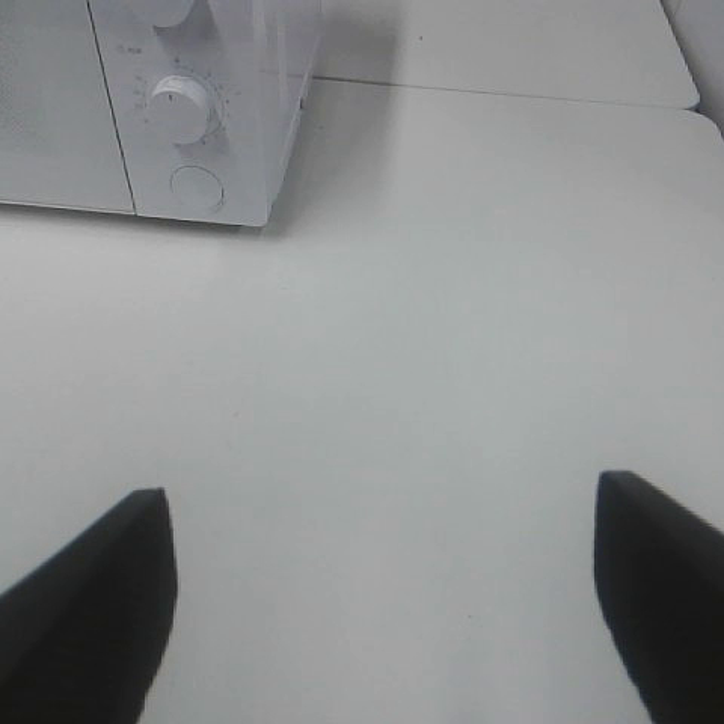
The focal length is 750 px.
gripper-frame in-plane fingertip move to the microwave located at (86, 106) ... 175 millimetres to the left, 42 millimetres up
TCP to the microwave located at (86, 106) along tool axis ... 400 millimetres
